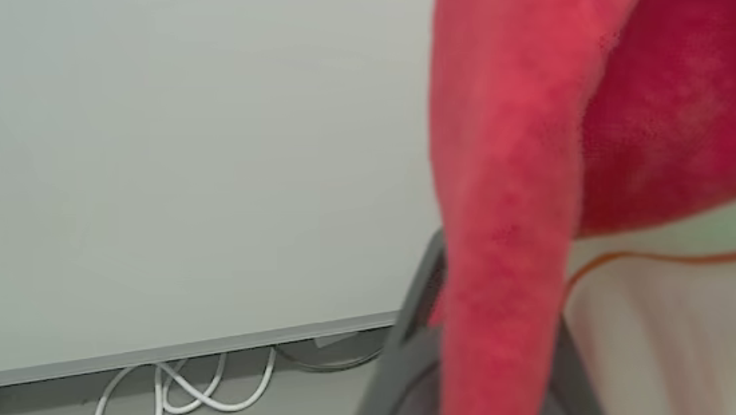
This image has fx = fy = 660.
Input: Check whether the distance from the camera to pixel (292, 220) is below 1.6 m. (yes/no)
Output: yes
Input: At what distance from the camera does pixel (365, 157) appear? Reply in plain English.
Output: It's about 0.655 m away.
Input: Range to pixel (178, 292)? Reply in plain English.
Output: I'd estimate 0.730 m.
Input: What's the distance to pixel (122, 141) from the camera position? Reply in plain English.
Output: That's 0.644 m.
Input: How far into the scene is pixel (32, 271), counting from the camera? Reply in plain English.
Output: About 0.712 m.
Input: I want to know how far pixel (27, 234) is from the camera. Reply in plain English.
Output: About 0.692 m from the camera.
